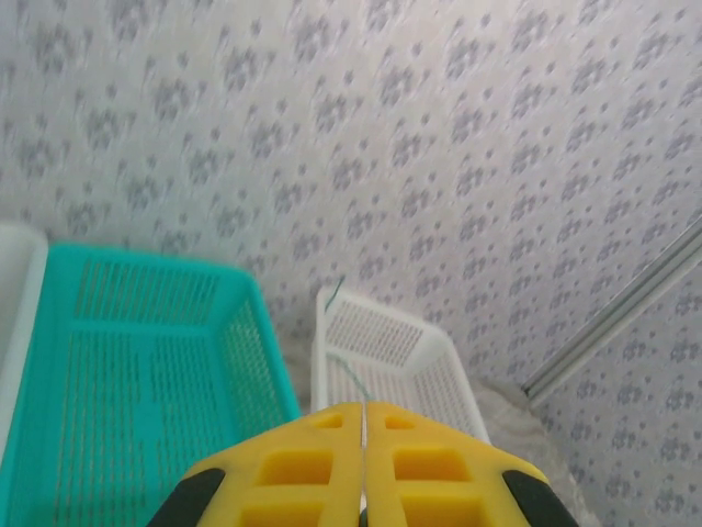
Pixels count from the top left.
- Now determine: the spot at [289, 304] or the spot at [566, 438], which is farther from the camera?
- The farther one is the spot at [566, 438].
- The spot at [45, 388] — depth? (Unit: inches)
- Around 17.2 in.
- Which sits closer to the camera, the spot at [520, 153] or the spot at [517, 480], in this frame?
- The spot at [517, 480], by the look of it.
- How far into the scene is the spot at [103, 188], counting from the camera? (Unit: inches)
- It's about 21.0 in away.
